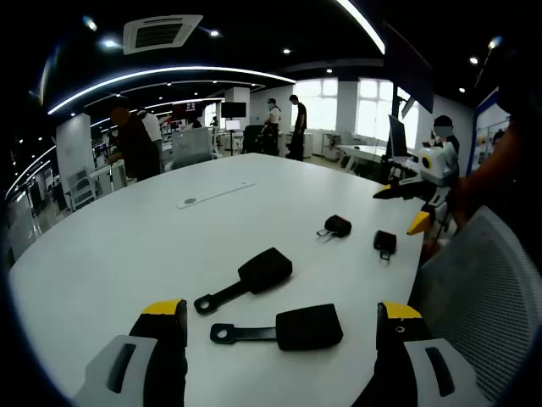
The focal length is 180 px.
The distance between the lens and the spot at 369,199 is 21.6 inches.
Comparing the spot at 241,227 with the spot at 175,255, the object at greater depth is the spot at 241,227.
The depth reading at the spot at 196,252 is 12.4 inches.
